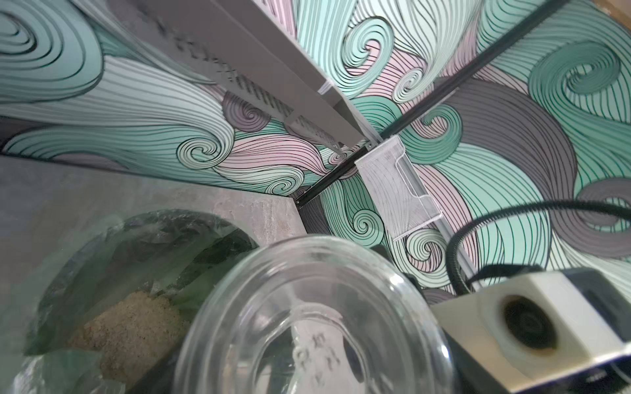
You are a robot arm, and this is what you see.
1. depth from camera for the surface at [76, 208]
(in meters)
0.360 meters
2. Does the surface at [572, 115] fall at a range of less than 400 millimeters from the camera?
Nope
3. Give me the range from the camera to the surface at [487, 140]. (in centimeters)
62.4 centimeters
